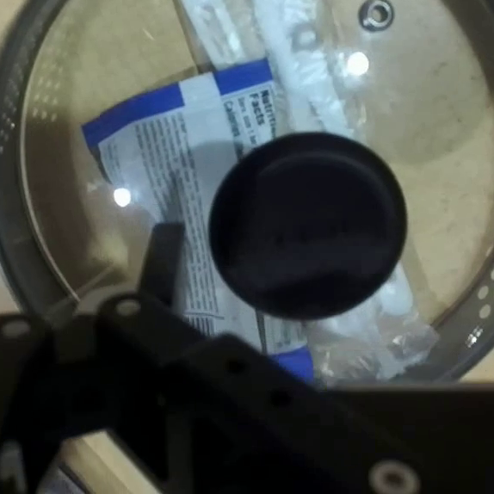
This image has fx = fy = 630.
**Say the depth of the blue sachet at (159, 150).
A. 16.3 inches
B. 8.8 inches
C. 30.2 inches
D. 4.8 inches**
B.

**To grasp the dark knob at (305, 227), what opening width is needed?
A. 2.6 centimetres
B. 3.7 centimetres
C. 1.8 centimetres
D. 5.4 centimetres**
D.

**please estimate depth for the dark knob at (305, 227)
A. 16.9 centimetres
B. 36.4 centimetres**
A.

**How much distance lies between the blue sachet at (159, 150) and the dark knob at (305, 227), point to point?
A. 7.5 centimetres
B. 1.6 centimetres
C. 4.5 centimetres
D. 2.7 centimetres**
A.

